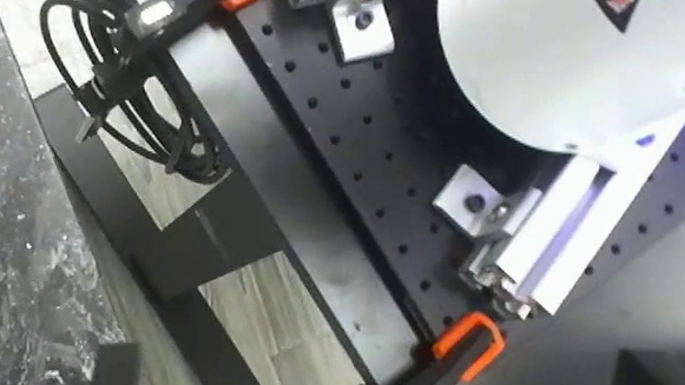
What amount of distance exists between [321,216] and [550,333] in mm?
176

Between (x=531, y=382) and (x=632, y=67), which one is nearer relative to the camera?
(x=632, y=67)

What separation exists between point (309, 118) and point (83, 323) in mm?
169

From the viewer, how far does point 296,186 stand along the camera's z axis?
0.499 metres

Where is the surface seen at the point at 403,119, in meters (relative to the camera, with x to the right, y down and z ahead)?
(0.034, -0.041, 0.512)

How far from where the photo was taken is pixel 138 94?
24.53 inches

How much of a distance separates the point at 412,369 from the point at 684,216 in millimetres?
218

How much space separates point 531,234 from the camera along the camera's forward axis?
489mm

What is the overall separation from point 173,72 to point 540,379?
296 millimetres

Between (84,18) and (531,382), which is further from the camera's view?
(84,18)

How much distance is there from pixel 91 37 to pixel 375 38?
22.7 centimetres

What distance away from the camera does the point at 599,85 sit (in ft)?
1.502

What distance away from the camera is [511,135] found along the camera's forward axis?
49.5cm

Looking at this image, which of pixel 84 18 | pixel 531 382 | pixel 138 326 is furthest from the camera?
pixel 138 326

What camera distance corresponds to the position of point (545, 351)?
562 millimetres

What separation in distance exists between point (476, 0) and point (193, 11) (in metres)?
0.151

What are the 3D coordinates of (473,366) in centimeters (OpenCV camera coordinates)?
(7.4, 10.0, 50.2)

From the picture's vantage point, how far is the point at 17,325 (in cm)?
41.3

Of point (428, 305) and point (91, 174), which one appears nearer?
point (428, 305)

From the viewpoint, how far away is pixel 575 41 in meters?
0.446

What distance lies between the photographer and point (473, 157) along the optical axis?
20.64 inches

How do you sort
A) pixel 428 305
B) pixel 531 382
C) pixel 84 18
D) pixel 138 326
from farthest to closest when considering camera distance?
pixel 138 326 > pixel 84 18 > pixel 531 382 > pixel 428 305

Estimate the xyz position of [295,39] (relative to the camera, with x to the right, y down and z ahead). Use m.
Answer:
(-0.028, -0.086, 0.498)
